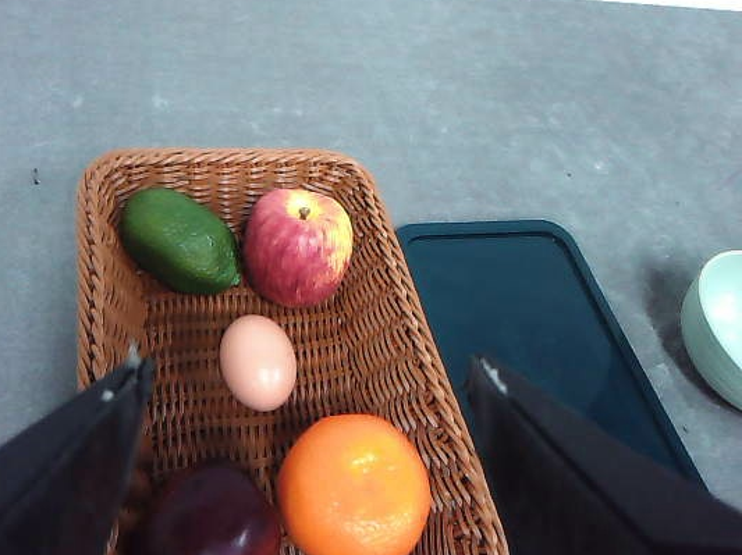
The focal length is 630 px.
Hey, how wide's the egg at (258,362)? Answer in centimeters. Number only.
4.3
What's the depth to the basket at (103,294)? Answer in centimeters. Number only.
35.0
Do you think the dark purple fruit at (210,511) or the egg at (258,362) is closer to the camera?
dark purple fruit
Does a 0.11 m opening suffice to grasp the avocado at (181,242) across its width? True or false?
True.
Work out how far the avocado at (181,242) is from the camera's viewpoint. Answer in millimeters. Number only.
384
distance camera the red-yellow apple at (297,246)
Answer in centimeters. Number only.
37.8
